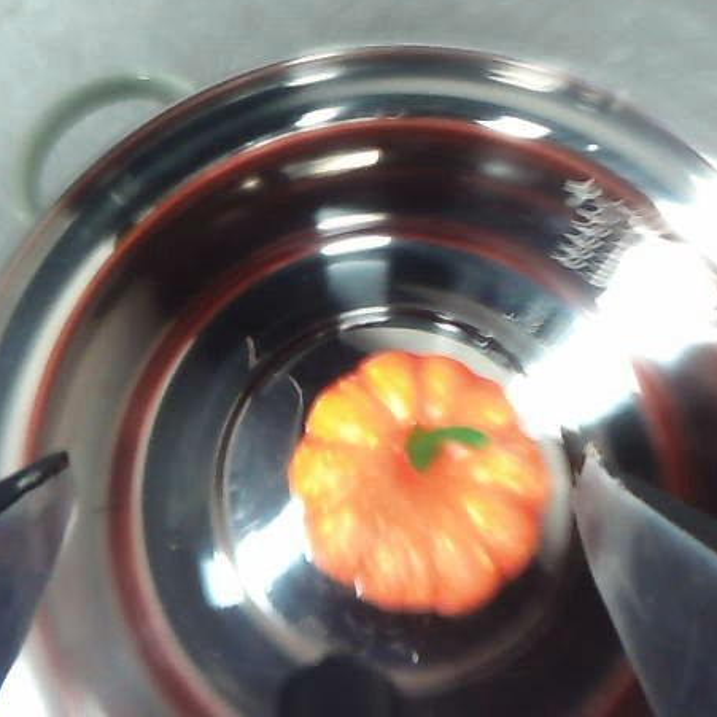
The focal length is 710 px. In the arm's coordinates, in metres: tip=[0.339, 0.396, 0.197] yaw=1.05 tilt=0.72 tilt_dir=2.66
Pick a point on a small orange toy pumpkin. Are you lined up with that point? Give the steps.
Small orange toy pumpkin: pixel (425, 484)
Going straight down, the gripper lands at: (331, 512)
Gap right in the image ≈ 0.026 m
Gap up in the image ≈ 0.007 m
Image right, in the arm's axes = (cos(yaw), sin(yaw)) = (cos(1.05), sin(1.05)) = (0.498, 0.867)
Image up, in the arm's axes = (-sin(yaw), cos(yaw)) = (-0.867, 0.498)
Move = gap right · image right + gap up · image up = 0.026 · (0.498, 0.867) + 0.007 · (-0.867, 0.498) = (0.007, 0.026) m
Goal = tip + move = (0.339, 0.396) + (0.007, 0.026) = (0.346, 0.422) m
Length of the move = √(0.007² + 0.026²) = 0.027 m
Lined up (within 0.02 m)? 0.027 ≥ 0.02, so no
